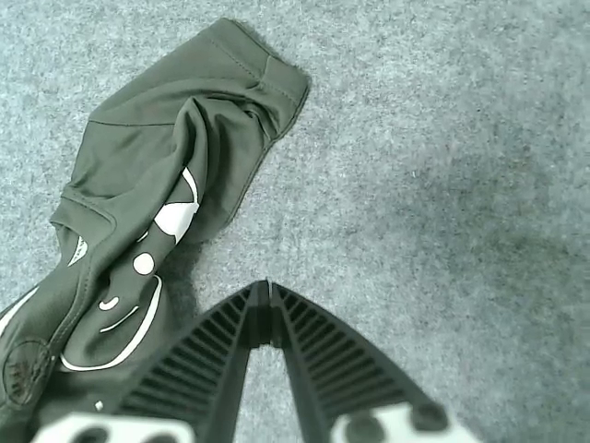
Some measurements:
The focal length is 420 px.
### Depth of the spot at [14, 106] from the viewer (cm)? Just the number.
28.9

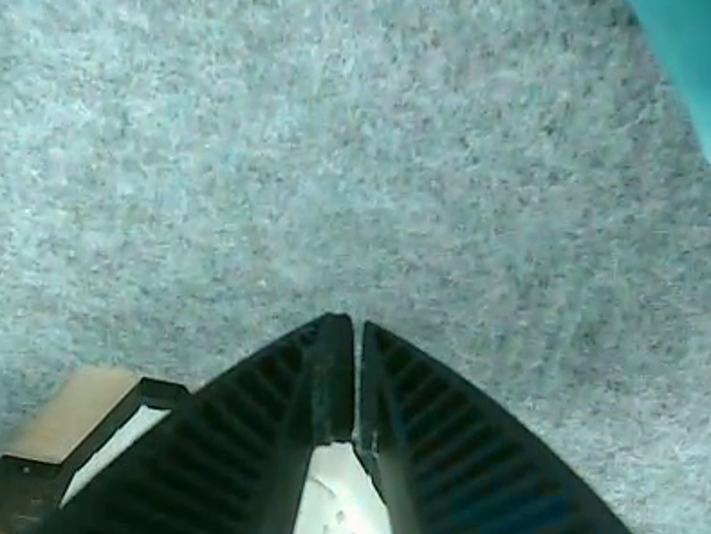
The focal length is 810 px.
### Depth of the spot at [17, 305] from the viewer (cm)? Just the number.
23.9

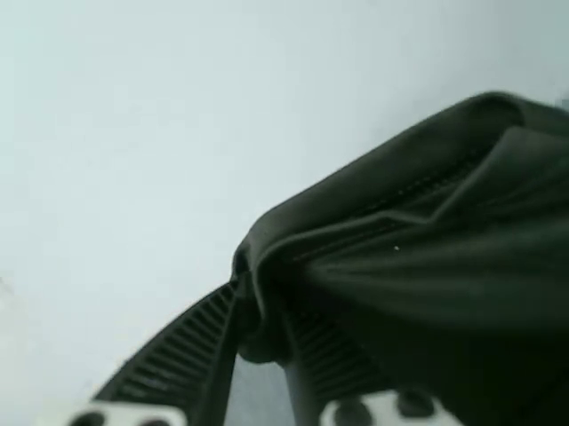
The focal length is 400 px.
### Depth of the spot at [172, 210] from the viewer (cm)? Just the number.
33.7

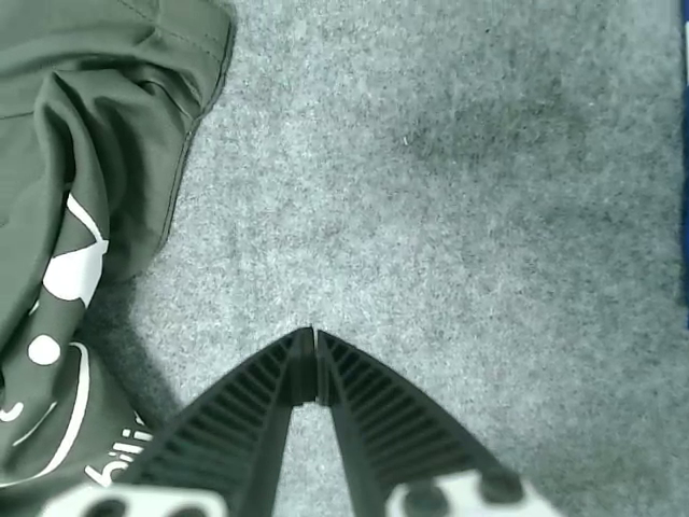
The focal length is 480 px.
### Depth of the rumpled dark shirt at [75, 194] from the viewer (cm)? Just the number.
17.3

